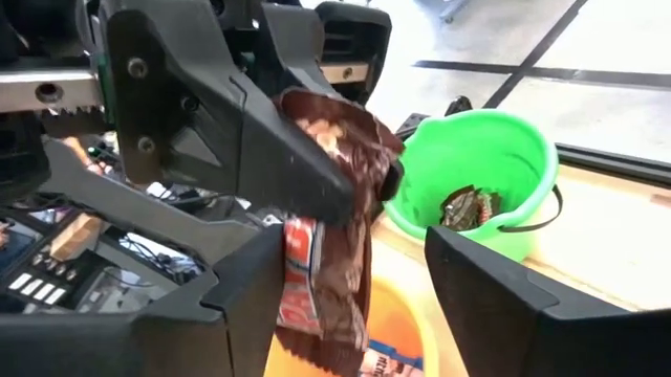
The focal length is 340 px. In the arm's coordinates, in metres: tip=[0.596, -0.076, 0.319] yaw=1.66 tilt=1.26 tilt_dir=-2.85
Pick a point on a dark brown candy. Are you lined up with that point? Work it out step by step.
Dark brown candy: at (341, 264)
Spot straight below the gripper: (366, 244)
Offset right in the image ≈ -0.002 m
Offset up in the image ≈ -0.015 m
Image right, in the arm's axes = (cos(yaw), sin(yaw)) = (cos(1.66), sin(1.66)) = (-0.089, 0.996)
Image up, in the arm's axes = (-sin(yaw), cos(yaw)) = (-0.996, -0.089)
Move = offset right × image right + offset up × image up = -0.002 × (-0.089, 0.996) + (-0.015) × (-0.996, -0.089) = (0.015, -0.001) m
New position = tip + move = (0.596, -0.076) + (0.015, -0.001) = (0.611, -0.077) m
Length of the move = √(0.015² + (-0.001)²) = 0.015 m
Lined up (within 0.02 m)? 0.015 < 0.02, so yes
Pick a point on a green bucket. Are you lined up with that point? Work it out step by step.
Green bucket: at (477, 172)
Spot straight below the gripper: (366, 244)
Offset right in the image ≈ 0.046 m
Offset up in the image ≈ 0.258 m
Image right, in the arm's axes = (cos(yaw), sin(yaw)) = (cos(1.66), sin(1.66)) = (-0.089, 0.996)
Image up, in the arm's axes = (-sin(yaw), cos(yaw)) = (-0.996, -0.089)
Move = offset right × image right + offset up × image up = 0.046 × (-0.089, 0.996) + 0.258 × (-0.996, -0.089) = (-0.261, 0.023) m
New position = tip + move = (0.596, -0.076) + (-0.261, 0.023) = (0.335, -0.053) m
Length of the move = √((-0.261)² + 0.023²) = 0.262 m
Lined up (within 0.02 m)? 0.262 ≥ 0.02, so no
